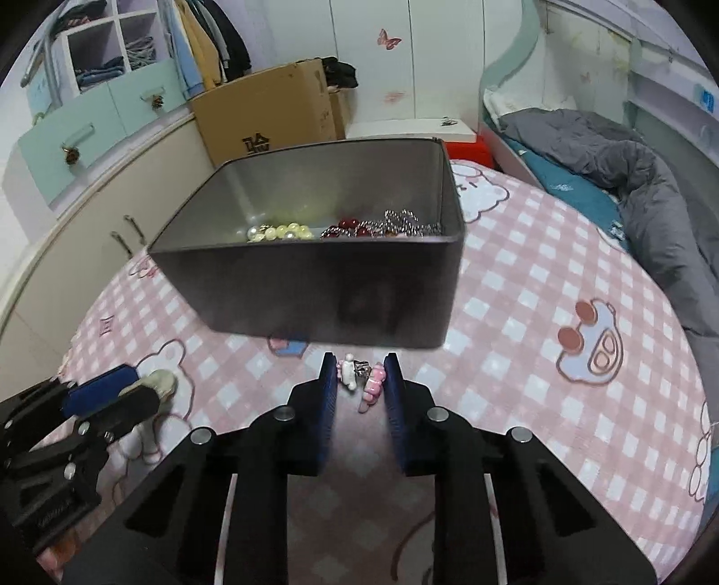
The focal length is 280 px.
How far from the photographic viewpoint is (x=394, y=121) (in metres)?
1.30

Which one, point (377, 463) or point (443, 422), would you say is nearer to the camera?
point (443, 422)

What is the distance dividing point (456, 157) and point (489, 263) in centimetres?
123.7

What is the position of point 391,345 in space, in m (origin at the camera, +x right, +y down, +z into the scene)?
(0.015, 0.025, 0.130)

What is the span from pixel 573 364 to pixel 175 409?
217 millimetres

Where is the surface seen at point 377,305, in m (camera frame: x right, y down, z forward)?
(0.007, 0.004, 0.102)

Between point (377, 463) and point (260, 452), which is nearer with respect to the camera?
point (260, 452)

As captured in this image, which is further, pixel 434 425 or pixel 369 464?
pixel 369 464

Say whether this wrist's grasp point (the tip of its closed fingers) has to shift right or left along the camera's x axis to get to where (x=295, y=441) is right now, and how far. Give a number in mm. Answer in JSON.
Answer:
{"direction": "left", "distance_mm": 19}

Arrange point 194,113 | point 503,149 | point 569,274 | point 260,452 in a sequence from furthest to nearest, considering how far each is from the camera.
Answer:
point 503,149 → point 194,113 → point 569,274 → point 260,452

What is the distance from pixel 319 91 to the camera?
80.4 centimetres

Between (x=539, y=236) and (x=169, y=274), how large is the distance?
231 mm

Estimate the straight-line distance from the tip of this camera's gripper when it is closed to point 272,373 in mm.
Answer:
45

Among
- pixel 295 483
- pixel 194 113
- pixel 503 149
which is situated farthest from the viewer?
pixel 503 149

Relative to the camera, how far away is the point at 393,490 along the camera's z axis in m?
0.09

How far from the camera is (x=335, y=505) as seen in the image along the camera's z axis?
0.290 ft

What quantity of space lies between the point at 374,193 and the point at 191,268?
0.11m

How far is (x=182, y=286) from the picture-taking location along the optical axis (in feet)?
0.40

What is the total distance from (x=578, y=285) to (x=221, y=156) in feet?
3.65

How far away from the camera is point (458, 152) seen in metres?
1.13

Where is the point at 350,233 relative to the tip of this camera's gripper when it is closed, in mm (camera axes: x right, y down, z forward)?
(-7, -75, 50)

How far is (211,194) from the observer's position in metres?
0.15

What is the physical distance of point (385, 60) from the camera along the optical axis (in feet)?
3.51

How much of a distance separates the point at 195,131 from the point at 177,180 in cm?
22.4

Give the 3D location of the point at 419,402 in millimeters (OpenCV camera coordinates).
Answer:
(20, 37, 87)

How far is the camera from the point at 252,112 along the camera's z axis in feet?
2.42

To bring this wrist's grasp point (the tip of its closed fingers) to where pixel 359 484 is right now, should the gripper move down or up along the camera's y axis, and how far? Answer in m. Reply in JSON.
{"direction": "down", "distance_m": 0.041}
